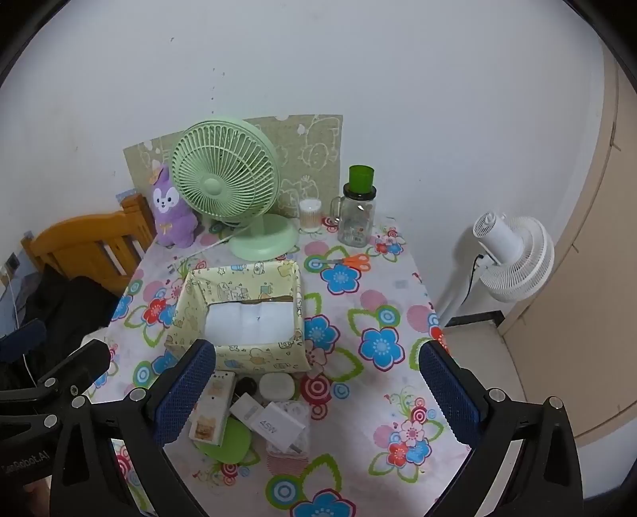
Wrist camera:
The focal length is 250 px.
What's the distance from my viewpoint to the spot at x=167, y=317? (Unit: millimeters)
431 millimeters

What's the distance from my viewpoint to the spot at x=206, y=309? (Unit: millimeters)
426 millimeters

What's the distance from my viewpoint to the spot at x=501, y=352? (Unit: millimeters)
1071 millimeters

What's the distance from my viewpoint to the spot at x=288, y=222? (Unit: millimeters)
614 millimeters

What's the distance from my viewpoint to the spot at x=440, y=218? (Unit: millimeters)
696 millimeters

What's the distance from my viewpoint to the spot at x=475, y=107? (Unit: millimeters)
435 millimeters

